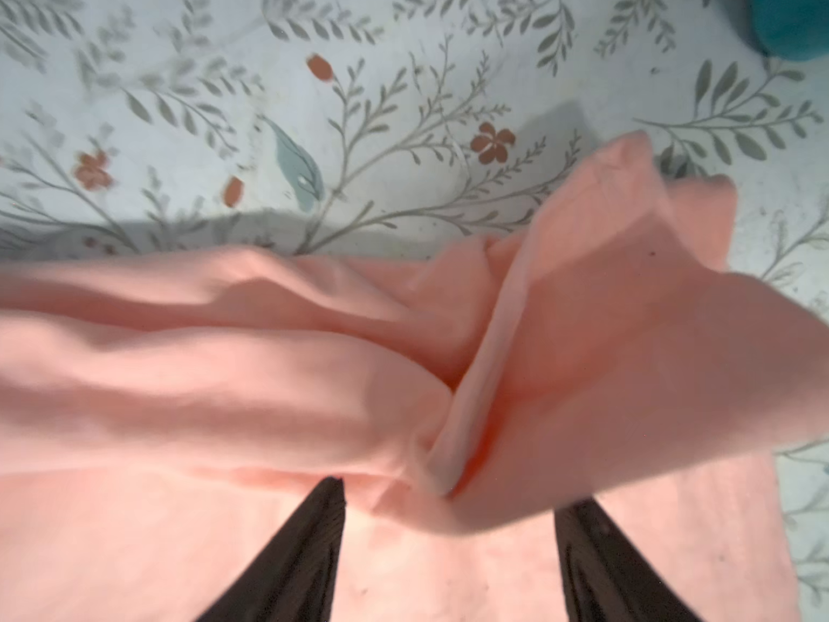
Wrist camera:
Which half, bottom or top, does the teal basket at (816, 13) occupy after the frame is given a three-quarter turn clockwise?
Answer:
Top
If the cloth at (158, 384) were knocked straight sideways toward the farther of the photo's left and right edges, which edge would it head for, right or left?
Answer:
Right
